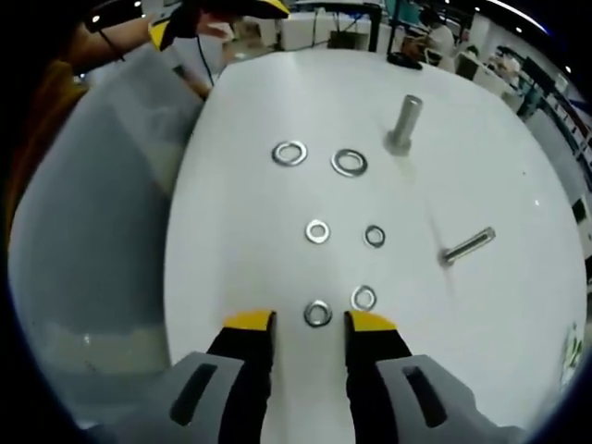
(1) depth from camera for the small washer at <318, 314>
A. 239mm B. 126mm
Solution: B
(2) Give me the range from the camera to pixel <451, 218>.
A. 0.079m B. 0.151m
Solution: B
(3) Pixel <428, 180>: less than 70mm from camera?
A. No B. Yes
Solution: A
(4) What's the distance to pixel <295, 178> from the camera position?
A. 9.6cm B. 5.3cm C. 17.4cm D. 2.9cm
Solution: C
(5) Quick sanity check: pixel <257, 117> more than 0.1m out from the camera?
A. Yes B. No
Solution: A
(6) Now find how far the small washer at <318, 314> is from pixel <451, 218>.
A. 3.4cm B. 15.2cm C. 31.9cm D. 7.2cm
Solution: B
